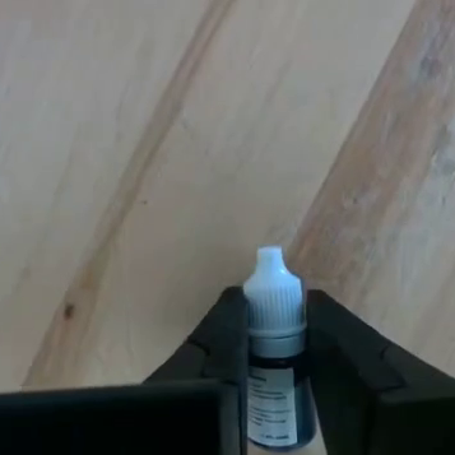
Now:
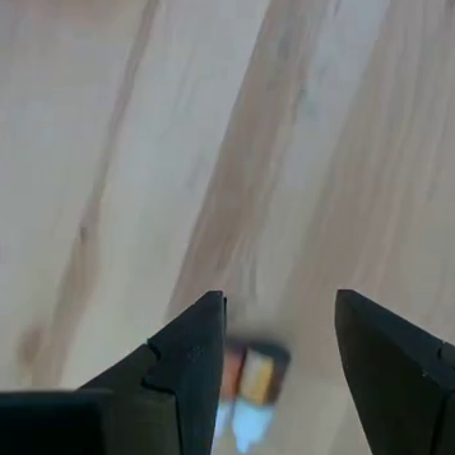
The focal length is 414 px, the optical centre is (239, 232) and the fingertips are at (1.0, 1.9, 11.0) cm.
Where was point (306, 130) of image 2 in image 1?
[437, 195]
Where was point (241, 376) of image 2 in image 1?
out of view
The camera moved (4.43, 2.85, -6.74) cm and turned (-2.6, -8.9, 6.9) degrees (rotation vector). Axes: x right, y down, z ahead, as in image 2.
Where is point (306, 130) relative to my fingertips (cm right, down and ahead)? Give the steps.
In image 1: (437, 195)
Lens distortion: small
Without the rotation = (437, 195) rotated by (2.6, 8.9, -6.9) degrees = (517, 142)
Shift in x = 517 - 306 = 211 px
Pixels from centre = 517 - 239 = 278 px
Depth = (focal length · move right - pixels from centre · move ahead) / shift = (414 · 4.43 - 278 · (-6.74)) / 211 = (1834.02 - (-1873.72)) / 211 = 3707.74 / 211 = 17.6 cm
Right of the camera = (x - centre x) · depth / focal length = (306 - 239) · 17.6 / 414 = 2.8 cm
Down from the camera = (y - centre y) · depth / focal length = (130 - 232) · 17.6 / 414 = -4.3 cm
Offset = (right, down, depth) - fingertips = (2.8, -4.3, 17.6) - (1.0, 1.9, 11.0) = (1.8, -6.2, 6.6) cm
If I closed now, would that point be between the fingertips? no
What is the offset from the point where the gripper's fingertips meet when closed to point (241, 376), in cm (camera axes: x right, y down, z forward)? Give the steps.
In image 1: out of view, so can't triangulate
Depth by eye ≈ 17.3 cm
Right of the camera = (x - centre x) · depth / focal length = (241 - 239) · 17.3 / 414 = 0.1 cm
Down from the camera = (y - centre y) · depth / focal length = (376 - 232) · 17.3 / 414 = 6.0 cm
Offset = (right, down, depth) - fingertips = (0.1, 6.0, 17.3) - (1.0, 1.9, 11.0) = (-0.9, 4.1, 6.3) cm
If I closed now, would that point be between the fingertips? no
